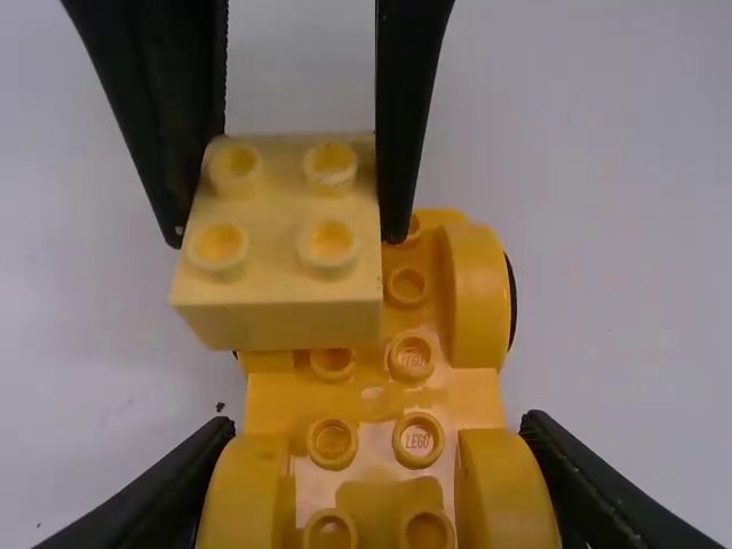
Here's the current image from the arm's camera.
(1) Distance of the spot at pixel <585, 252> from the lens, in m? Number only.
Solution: 0.131
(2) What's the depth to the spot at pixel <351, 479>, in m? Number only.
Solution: 0.080
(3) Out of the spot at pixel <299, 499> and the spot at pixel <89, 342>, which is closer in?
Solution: spot at pixel <299, 499>
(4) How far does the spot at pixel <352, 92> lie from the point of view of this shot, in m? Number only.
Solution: 0.163
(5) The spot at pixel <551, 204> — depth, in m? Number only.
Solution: 0.140
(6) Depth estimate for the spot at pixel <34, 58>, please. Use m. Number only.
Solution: 0.168
